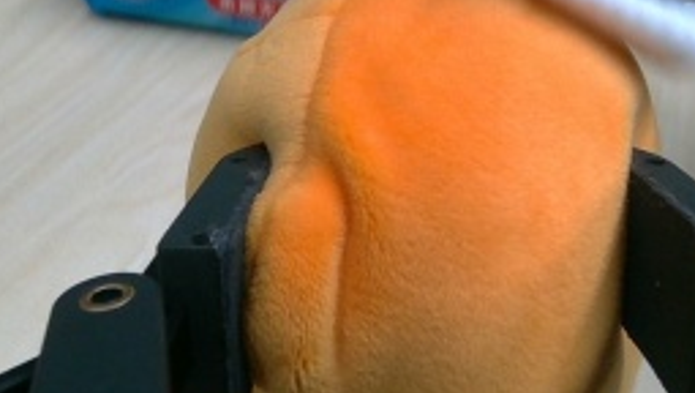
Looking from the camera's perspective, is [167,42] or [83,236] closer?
[83,236]

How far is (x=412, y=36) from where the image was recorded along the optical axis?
0.082 metres

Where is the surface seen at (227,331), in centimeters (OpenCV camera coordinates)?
(-1.4, 1.6, 7.5)

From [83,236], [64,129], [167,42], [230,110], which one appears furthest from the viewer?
[167,42]

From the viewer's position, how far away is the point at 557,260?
0.249ft

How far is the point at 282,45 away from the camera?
89 mm

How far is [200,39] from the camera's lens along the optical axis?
0.996 feet

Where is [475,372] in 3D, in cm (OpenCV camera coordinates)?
(1.6, 2.2, 7.5)

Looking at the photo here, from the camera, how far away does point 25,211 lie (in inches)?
8.91

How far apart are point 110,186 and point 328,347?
0.186 m

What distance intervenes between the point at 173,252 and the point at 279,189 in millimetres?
16

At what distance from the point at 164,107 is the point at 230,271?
0.696 feet

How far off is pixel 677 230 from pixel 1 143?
252mm

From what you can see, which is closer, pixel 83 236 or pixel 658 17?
pixel 658 17

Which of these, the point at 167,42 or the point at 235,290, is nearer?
the point at 235,290

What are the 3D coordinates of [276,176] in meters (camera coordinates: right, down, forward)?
(-0.010, -0.003, 0.084)

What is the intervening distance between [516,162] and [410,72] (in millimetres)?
19

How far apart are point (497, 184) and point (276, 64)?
0.037 metres

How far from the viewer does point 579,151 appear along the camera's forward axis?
0.078 meters

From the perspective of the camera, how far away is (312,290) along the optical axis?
76mm

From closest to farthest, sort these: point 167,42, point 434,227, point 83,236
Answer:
point 434,227
point 83,236
point 167,42

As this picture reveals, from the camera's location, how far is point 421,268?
7.4 cm

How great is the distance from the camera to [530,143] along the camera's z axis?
7.6cm
